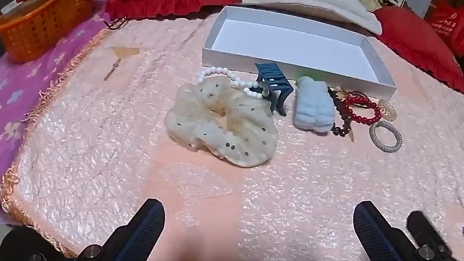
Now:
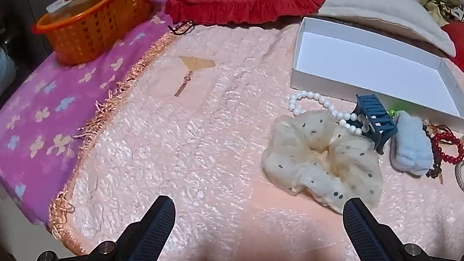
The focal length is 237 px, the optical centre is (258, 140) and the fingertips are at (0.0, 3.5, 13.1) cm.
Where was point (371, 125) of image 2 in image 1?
[269, 88]
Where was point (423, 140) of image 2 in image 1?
[326, 99]
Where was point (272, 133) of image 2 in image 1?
[176, 99]
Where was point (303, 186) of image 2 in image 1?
[199, 140]
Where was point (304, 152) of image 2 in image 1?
[202, 113]
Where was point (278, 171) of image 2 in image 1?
[177, 129]
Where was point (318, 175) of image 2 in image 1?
[211, 129]
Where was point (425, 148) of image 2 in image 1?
[327, 106]
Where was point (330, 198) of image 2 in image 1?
[223, 149]
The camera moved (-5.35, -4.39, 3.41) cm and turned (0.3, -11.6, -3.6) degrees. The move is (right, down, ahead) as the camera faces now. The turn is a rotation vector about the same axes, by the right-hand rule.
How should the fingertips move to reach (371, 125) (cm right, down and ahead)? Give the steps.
In image 1: (269, 88)
Lens distortion: too large to triangulate
Depth by eye ≈ 24.9 cm
Right of the camera ≈ 13.0 cm
Down from the camera ≈ -1.7 cm
Offset = (right, down, depth) − fingertips = (13.0, -1.7, 24.9) − (0.0, 3.5, 13.1) = (13.0, -5.2, 11.8) cm
Between the fingers? no
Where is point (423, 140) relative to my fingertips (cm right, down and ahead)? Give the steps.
In image 1: (326, 99)
Lens distortion: too large to triangulate
Depth by eye ≈ 23.3 cm
Right of the camera ≈ 19.8 cm
Down from the camera ≈ -0.1 cm
Offset = (right, down, depth) − fingertips = (19.8, -0.1, 23.3) − (0.0, 3.5, 13.1) = (19.8, -3.6, 10.2) cm
Between the fingers? no
